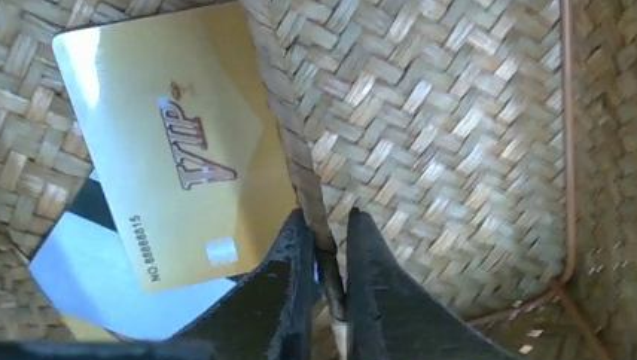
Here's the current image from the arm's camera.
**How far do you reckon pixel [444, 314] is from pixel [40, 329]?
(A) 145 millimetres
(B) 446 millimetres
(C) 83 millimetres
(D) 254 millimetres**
A

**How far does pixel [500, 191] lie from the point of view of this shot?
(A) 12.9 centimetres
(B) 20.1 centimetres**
B

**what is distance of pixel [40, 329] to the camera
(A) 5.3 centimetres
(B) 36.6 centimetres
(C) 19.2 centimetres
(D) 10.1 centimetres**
C

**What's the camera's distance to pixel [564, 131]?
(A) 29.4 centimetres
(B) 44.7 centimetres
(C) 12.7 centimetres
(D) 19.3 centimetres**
D

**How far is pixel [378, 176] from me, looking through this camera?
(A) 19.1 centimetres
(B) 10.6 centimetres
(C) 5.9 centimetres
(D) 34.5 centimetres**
A

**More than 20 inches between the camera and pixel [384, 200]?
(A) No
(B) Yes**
A

